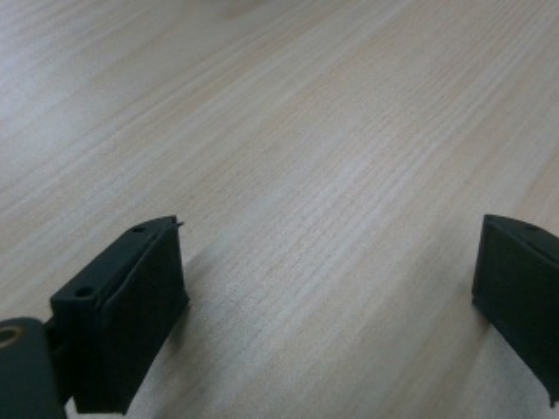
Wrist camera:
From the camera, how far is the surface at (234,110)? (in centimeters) Approximately 13.7 cm
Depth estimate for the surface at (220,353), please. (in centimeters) Approximately 9.7 cm
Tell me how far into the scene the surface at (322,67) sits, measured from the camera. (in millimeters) Approximately 147 mm
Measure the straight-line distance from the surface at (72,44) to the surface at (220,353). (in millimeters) Approximately 138 mm
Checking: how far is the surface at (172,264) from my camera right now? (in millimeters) Approximately 85 mm
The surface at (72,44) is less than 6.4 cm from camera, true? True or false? False
